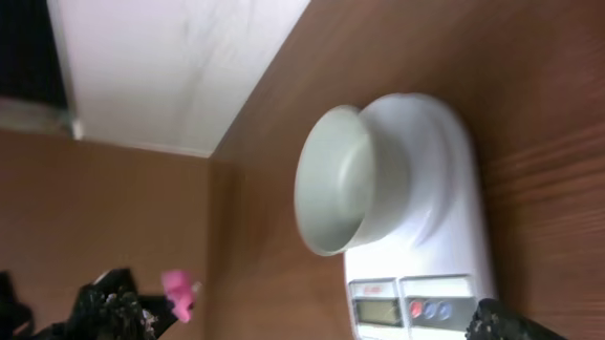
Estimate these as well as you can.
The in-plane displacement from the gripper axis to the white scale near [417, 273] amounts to 3.3 inches to the right and 4.0 inches down.
